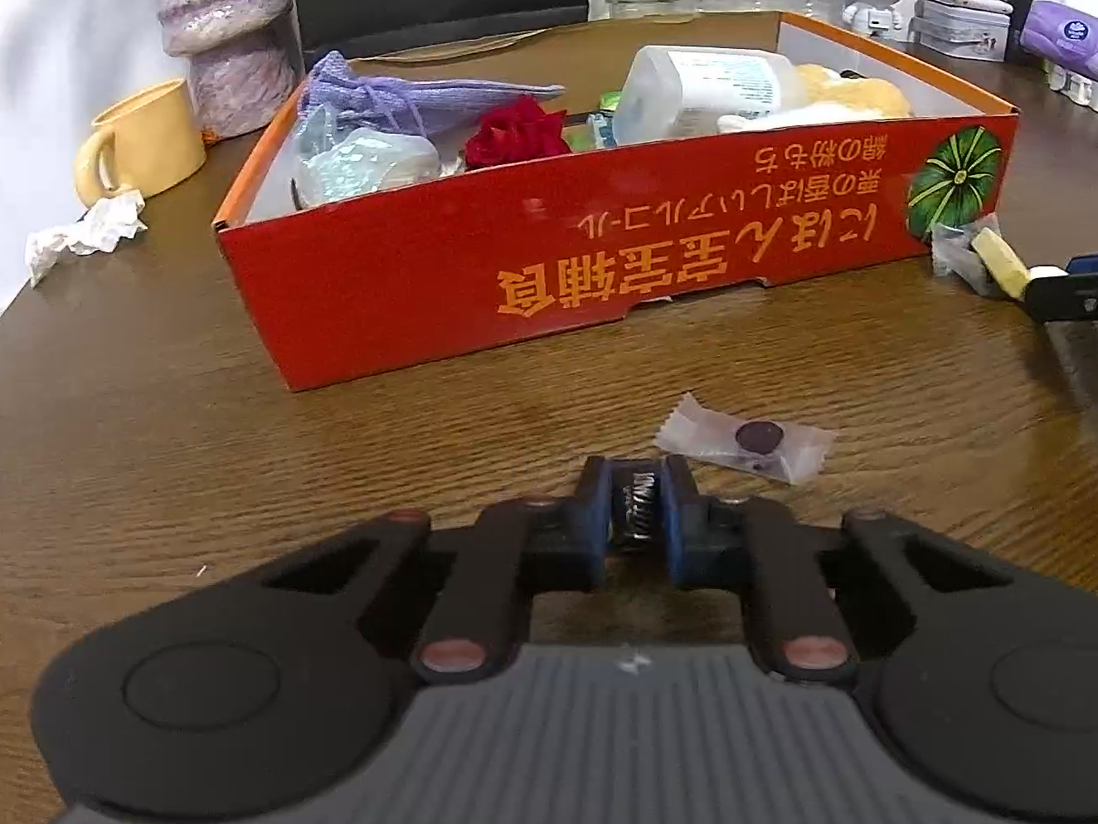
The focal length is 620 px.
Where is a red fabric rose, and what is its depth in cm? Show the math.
Location: (517, 143)
Opposite edges: (468, 138), (565, 121)
Size in the image = sqrt((565 - 468)^2 + (138 - 121)^2) = 98 px
Actual size ≈ 4.8 cm
Depth = focal length * actual size / size in the image = 620 * 4.8 / 98 = 30.4 cm
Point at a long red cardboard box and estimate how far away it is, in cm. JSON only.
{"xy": [608, 272], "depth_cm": 21.8}
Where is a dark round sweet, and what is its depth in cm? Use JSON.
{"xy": [745, 436], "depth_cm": 18.6}
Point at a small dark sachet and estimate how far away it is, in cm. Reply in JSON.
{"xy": [638, 501], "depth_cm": 13.4}
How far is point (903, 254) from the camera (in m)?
0.264
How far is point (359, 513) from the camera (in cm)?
16.7
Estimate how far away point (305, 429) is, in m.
0.194
